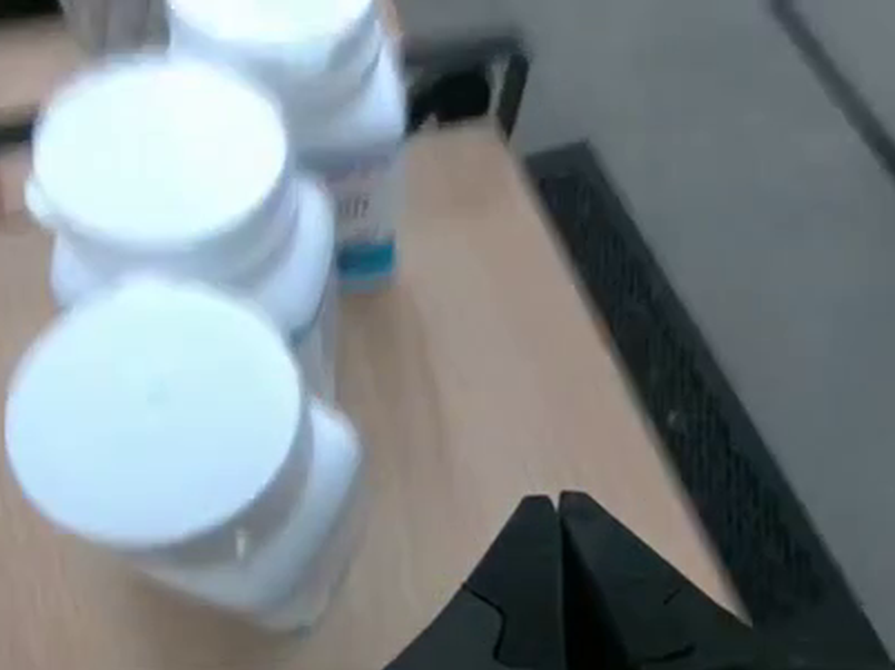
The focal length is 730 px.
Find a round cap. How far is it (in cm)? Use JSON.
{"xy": [159, 136], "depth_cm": 11.5}
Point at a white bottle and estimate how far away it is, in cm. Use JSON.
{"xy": [183, 457], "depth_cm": 9.8}
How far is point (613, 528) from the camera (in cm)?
9.2
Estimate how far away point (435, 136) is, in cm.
22.9
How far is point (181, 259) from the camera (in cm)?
11.2
